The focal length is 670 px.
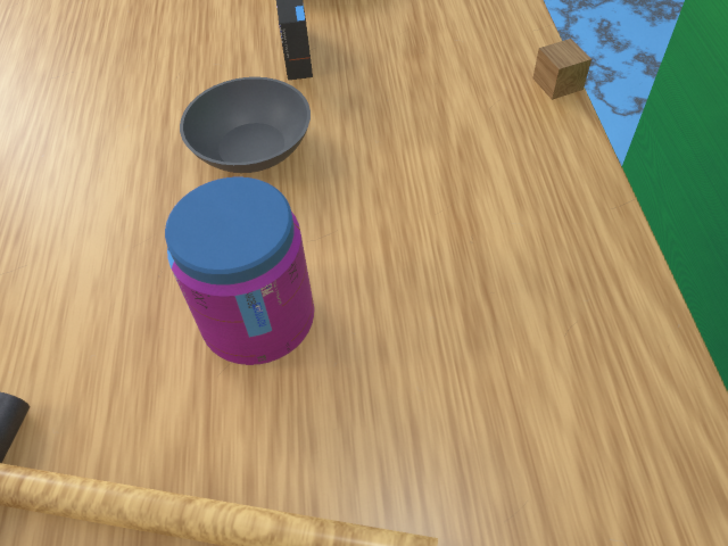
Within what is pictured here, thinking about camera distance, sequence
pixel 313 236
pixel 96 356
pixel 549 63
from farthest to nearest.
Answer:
pixel 549 63
pixel 313 236
pixel 96 356

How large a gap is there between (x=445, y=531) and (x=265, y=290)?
7.28 inches

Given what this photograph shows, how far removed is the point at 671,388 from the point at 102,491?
14.92 inches

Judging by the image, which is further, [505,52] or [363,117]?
[505,52]

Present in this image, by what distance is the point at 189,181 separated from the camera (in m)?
0.597

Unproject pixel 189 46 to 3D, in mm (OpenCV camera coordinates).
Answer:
(-187, -242, 716)

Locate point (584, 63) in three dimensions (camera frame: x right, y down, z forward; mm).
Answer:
(204, -194, 621)

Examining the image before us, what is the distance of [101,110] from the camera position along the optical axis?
0.659m

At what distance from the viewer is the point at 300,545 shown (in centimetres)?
38.8

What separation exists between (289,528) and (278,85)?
0.396 m

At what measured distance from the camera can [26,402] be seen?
47.5cm

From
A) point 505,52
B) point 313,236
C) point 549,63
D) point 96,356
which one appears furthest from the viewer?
point 505,52

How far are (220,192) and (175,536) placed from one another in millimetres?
213

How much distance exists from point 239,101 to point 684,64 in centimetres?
77.4

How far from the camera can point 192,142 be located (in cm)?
59.0

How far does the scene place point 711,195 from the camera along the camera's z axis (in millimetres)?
1021

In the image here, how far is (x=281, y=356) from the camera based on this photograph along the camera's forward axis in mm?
480

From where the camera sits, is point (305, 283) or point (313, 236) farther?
point (313, 236)

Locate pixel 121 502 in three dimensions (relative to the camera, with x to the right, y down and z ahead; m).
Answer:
(-0.147, 0.138, 0.405)

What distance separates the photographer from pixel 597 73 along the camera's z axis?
2.068 metres

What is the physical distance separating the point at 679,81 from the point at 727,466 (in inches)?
32.52

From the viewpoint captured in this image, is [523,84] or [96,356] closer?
[96,356]

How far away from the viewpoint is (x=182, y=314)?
51.4cm
